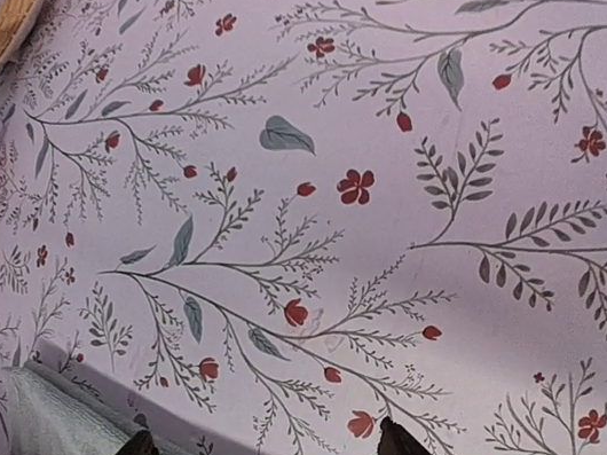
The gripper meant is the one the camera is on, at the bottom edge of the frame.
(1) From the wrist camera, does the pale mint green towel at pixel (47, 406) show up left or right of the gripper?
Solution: left
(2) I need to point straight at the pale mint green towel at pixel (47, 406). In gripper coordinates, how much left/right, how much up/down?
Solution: Move 14.2 cm left and 9.6 cm down.
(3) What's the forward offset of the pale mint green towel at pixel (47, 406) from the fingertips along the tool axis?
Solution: That'd be 8.8 cm.
